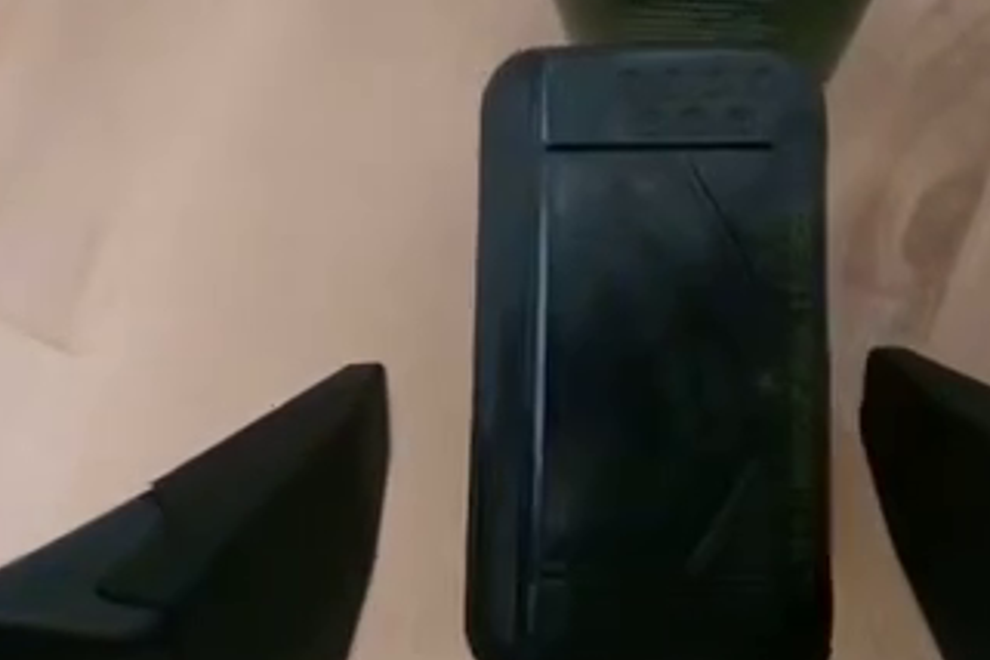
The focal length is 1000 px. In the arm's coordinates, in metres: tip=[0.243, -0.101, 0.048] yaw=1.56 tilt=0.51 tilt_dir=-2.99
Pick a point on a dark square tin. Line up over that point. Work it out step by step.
Dark square tin: at (649, 362)
Spot straight below the gripper: (621, 406)
Offset right in the image ≈ 0.002 m
Offset up in the image ≈ 0.004 m
Image right, in the arm's axes = (cos(yaw), sin(yaw)) = (cos(1.56), sin(1.56)) = (0.011, 1.000)
Image up, in the arm's axes = (-sin(yaw), cos(yaw)) = (-1.000, 0.011)
Move = offset right * image right + offset up * image up = 0.002 * (0.011, 1.000) + 0.004 * (-1.000, 0.011) = (-0.004, 0.002) m
Goal = tip + move = (0.243, -0.101) + (-0.004, 0.002) = (0.239, -0.099) m
Length of the move = sqrt((-0.004)^2 + 0.002^2) = 0.004 m
Lined up to begin with (within 0.02 m)? 0.004 < 0.02, so yes
